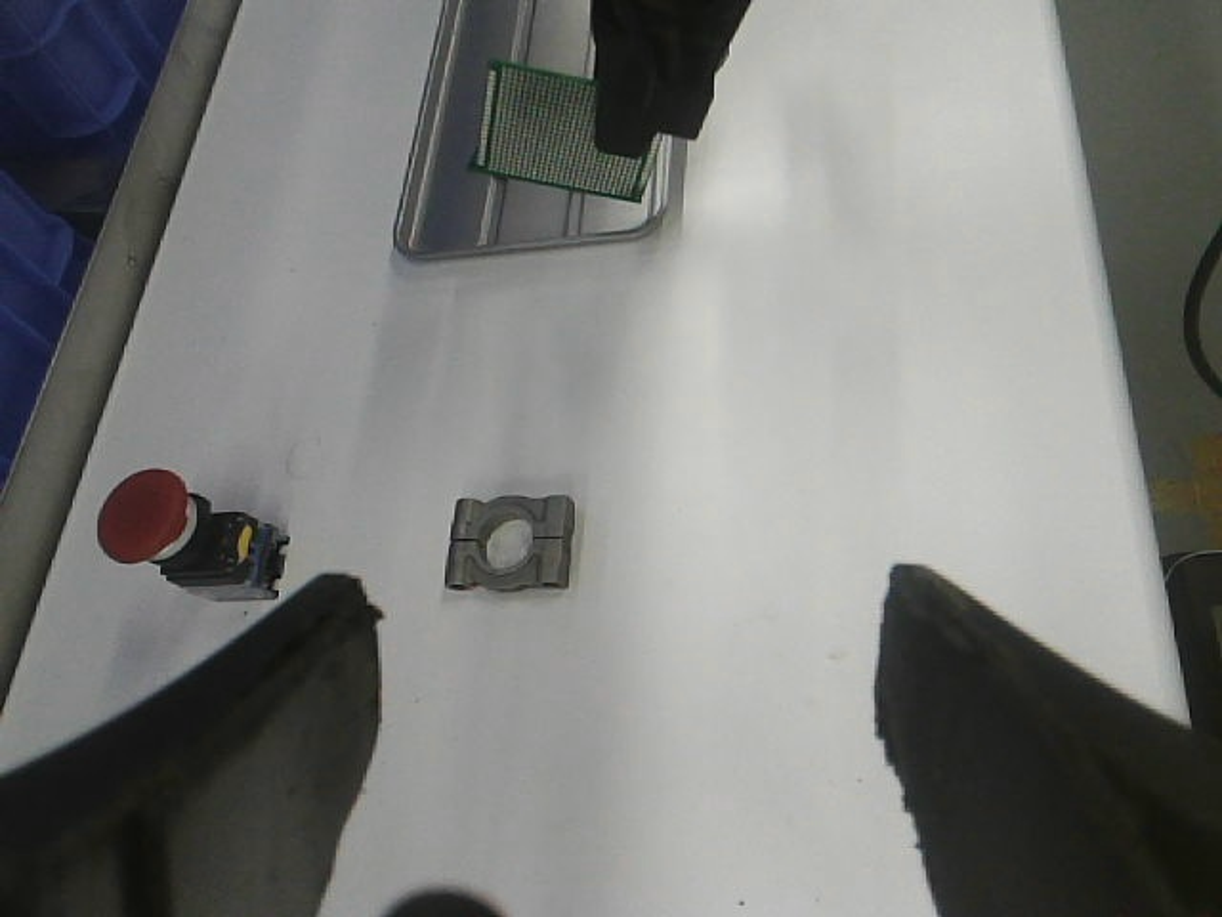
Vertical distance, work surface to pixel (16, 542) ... 0.8 in
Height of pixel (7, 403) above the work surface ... 1.7 in
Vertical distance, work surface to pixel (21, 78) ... 3.4 in
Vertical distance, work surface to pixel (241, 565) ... 1.2 in
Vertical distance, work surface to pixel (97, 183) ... 1.4 in
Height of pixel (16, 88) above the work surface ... 3.3 in
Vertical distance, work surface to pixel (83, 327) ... 1.0 in
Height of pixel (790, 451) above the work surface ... 0.0 in
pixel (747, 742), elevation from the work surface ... 0.0 in
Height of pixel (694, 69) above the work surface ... 4.9 in
